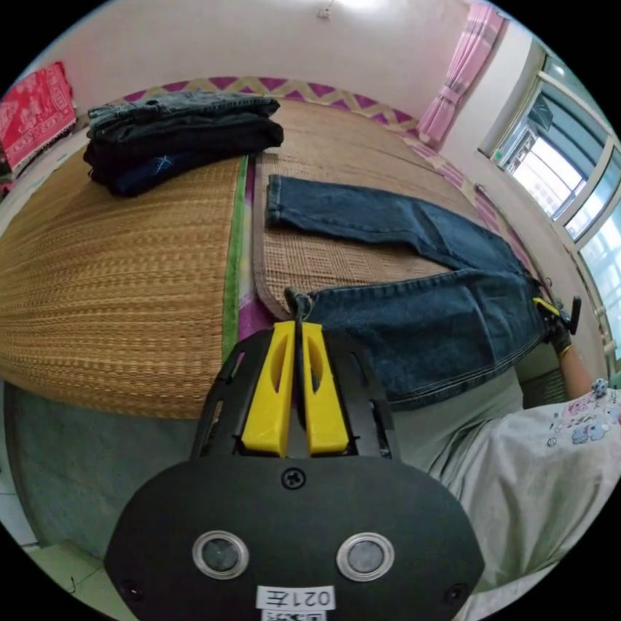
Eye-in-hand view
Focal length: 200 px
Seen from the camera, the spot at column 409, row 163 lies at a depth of 27.3 in.
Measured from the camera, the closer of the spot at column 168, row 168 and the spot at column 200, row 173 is the spot at column 168, row 168.
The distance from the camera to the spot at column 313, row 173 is 16.2 in.
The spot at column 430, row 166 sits 31.7 in from the camera.
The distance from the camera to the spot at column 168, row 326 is 7.2 in.
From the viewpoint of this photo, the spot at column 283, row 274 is 10.3 in away.
